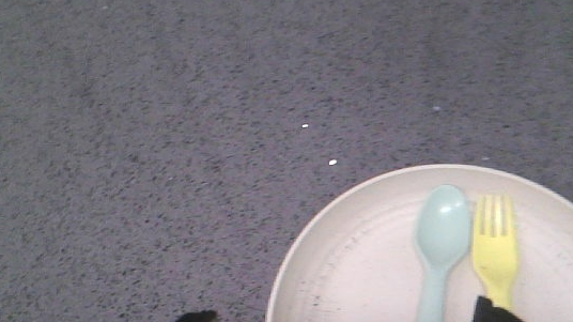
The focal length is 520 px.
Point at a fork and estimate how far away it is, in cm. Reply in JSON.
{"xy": [495, 244], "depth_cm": 30.9}
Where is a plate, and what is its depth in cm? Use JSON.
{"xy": [341, 313], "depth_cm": 30.5}
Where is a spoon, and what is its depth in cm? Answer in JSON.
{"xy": [443, 228], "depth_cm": 31.4}
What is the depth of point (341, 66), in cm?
39.8
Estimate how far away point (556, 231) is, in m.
0.30
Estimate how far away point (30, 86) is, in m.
0.42
